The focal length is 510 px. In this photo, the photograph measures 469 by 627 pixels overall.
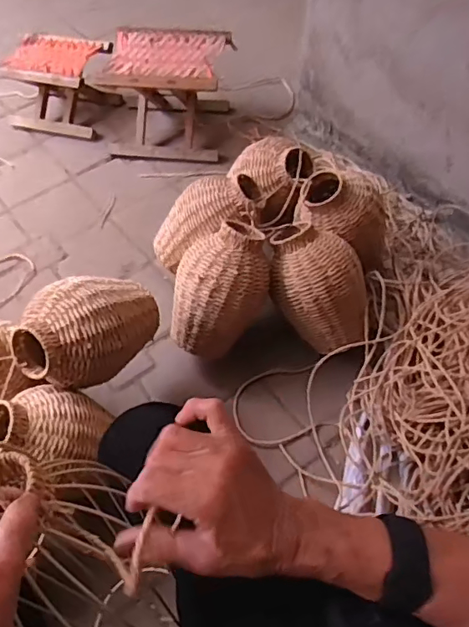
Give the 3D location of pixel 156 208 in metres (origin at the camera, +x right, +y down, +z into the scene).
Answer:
(-0.215, -0.279, 1.403)

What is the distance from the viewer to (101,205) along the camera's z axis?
143.8 cm

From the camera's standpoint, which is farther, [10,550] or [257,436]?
[257,436]

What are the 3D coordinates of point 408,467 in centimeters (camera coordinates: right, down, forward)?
(32.1, 28.9, 96.5)

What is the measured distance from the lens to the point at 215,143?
5.474 feet

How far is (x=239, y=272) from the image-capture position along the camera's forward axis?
939 millimetres

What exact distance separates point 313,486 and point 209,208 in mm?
582

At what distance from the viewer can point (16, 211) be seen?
4.603 ft

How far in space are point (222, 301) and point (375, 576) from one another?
656mm

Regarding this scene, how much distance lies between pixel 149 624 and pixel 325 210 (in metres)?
0.81

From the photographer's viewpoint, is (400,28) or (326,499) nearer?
(326,499)

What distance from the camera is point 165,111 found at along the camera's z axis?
1674 mm

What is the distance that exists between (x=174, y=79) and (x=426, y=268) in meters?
0.79

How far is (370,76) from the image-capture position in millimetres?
1349

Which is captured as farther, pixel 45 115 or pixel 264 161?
pixel 45 115

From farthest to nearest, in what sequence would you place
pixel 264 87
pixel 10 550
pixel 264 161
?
1. pixel 264 87
2. pixel 264 161
3. pixel 10 550

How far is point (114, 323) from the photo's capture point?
782 millimetres

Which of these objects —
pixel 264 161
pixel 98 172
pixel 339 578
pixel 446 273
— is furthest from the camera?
pixel 98 172

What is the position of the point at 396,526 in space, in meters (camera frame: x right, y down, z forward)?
(0.114, 0.152, 0.363)

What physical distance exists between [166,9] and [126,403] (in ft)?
6.38

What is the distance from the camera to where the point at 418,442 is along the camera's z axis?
0.92 meters

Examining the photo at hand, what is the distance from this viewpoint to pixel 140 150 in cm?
155.5

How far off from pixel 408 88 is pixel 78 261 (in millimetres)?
894
